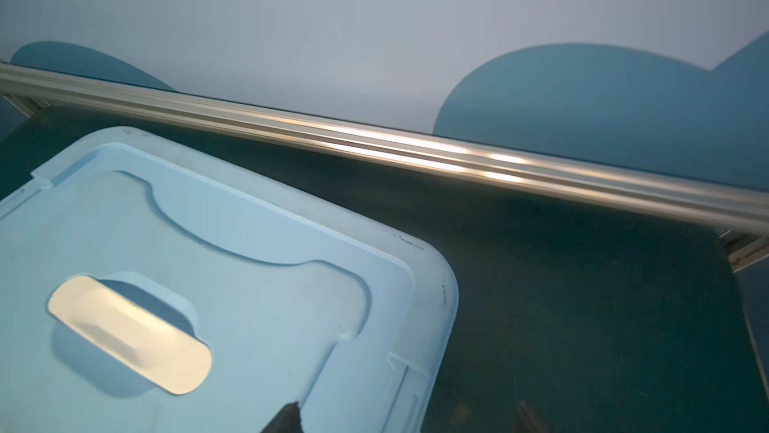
On a slide of this picture viewed from its printed side, which way from the metal rail at pixel column 501, row 166 is the lid at pixel column 284, row 296, left or right?
Left.
Under the convention that brightness falls off with distance from the lens in a depth image, which object shows up more dimly, the metal rail at pixel column 501, row 166 or the lid at pixel column 284, row 296?
The metal rail.
If this photo were mirrored top-to-bottom, would the metal rail at pixel column 501, row 166 appear on the left or right of the lid at pixel column 284, row 296?
Right.
In a top-to-bottom list of what's in the photo, would the lid at pixel column 284, row 296 be placed ahead of the metal rail at pixel column 501, row 166?
No.
